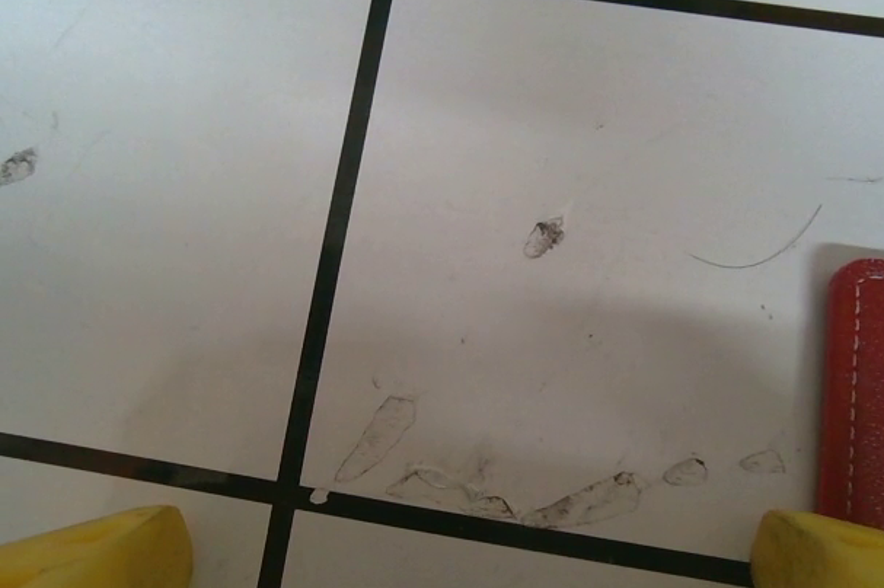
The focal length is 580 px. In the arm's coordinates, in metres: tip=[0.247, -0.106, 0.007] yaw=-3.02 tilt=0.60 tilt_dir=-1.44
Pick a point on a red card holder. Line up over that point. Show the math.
Red card holder: at (871, 462)
Where the gripper would land: (471, 534)
Gap right in the picture ≈ 0.065 m
Gap up in the picture ≈ 0.012 m
Picture right, in the arm's axes = (cos(yaw), sin(yaw)) = (cos(-3.02), sin(-3.02)) = (-0.993, -0.121)
Picture up, in the arm's axes = (-sin(yaw), cos(yaw)) = (0.121, -0.993)
Move = gap right * picture right + gap up * picture up = 0.065 * (-0.993, -0.121) + 0.012 * (0.121, -0.993) = (-0.063, -0.020) m
New position = tip + move = (0.247, -0.106) + (-0.063, -0.020) = (0.184, -0.126) m
Distance to move = sqrt((-0.063)^2 + (-0.020)^2) = 0.066 m
Already lined up (within 0.02 m)? 0.066 >= 0.02, so no
